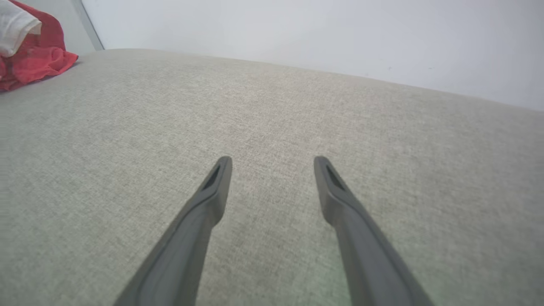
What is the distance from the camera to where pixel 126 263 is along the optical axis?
10.3 centimetres

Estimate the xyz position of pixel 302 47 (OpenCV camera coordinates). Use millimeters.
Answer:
(68, -228, 459)

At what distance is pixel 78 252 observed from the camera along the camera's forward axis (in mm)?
108

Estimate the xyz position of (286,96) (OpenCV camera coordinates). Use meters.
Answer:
(0.016, -0.060, 0.229)

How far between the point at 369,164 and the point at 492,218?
7.3 centimetres

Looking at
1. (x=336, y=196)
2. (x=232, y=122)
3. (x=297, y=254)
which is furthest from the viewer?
(x=232, y=122)

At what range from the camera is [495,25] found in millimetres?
303

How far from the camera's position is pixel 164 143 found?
17.2 centimetres

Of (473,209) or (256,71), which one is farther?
(256,71)

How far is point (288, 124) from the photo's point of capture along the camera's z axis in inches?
7.35

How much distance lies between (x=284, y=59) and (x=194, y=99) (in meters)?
0.328

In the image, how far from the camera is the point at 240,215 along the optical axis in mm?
121

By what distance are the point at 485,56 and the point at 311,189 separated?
430 mm

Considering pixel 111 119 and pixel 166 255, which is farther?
pixel 111 119

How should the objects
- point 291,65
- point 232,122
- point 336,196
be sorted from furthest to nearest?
1. point 291,65
2. point 232,122
3. point 336,196

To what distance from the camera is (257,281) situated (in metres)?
0.096

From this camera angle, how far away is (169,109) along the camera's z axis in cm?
21.2

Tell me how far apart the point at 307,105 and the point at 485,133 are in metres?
0.159

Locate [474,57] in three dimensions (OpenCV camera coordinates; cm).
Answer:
(34.6, -16.0, 33.8)

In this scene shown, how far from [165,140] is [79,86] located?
219mm

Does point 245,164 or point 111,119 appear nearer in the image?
point 245,164

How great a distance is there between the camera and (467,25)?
31.9 cm

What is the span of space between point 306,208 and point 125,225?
10.7 centimetres
